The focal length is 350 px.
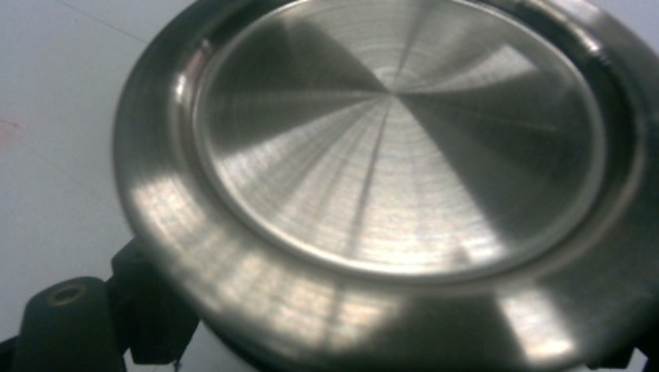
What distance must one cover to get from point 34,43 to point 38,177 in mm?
115

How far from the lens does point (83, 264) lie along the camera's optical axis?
146mm

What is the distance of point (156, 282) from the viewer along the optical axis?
0.064 meters

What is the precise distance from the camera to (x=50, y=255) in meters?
0.148

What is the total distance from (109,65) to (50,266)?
0.128m

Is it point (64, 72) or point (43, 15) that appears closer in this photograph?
point (64, 72)

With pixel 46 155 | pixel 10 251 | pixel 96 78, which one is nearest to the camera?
pixel 10 251

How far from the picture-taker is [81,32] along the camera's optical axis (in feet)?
0.755

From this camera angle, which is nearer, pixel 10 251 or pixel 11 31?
pixel 10 251

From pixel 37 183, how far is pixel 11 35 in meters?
0.134

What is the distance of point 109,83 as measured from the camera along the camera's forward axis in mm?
204

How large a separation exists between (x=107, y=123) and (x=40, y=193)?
0.155ft

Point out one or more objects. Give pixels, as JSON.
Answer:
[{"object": "lid", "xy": [392, 178]}]

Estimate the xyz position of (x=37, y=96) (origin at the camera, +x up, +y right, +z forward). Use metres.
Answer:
(0.052, -0.169, 0.199)

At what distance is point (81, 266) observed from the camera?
0.146m

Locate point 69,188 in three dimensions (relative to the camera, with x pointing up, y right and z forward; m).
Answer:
(-0.001, -0.126, 0.166)

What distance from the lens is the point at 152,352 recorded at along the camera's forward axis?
0.218 feet

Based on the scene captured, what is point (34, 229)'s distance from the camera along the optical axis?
15.5 centimetres
